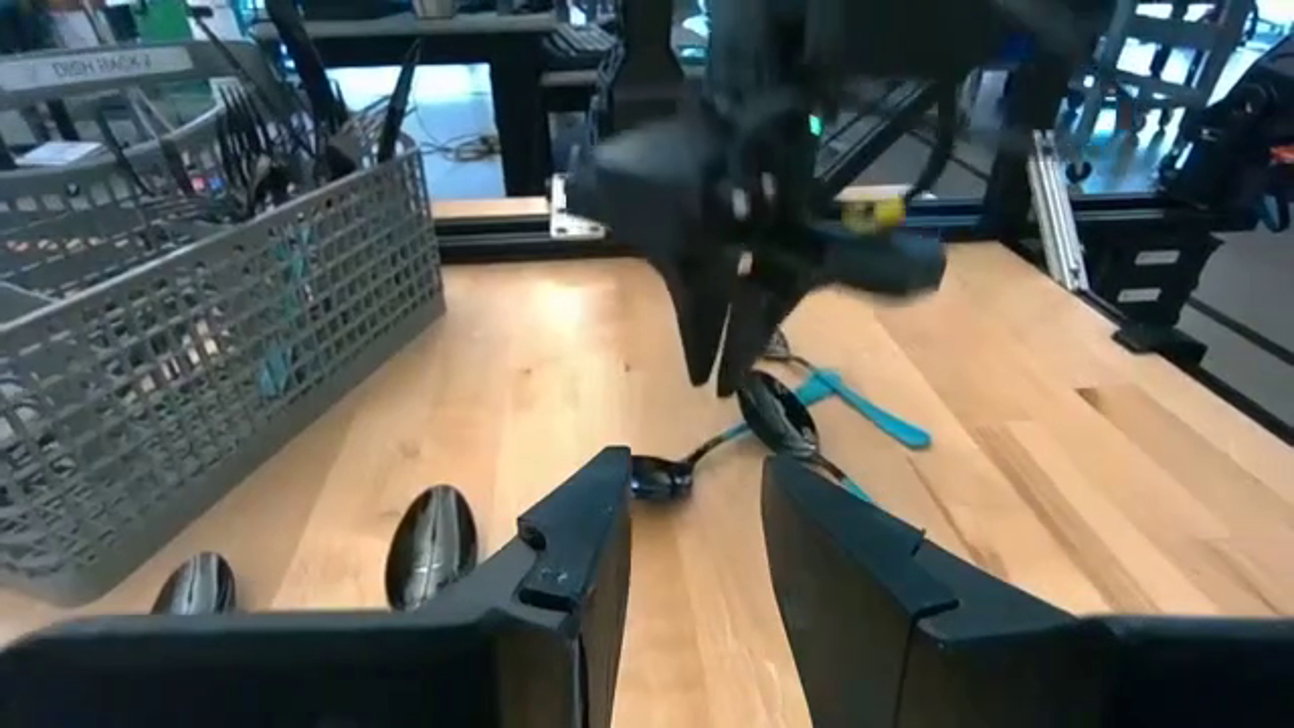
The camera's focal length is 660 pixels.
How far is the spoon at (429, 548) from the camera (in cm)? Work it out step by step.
Real size ≈ 3.7 cm
Opposite edges: (391, 548), (476, 548)
Size in the image = 476 - 391 = 85 px
Distance = focal length × real size / size in the image = 660 × 3.7 / 85 = 28.7 cm
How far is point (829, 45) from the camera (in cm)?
21.1
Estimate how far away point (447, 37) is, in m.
1.005
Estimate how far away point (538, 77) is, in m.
1.064
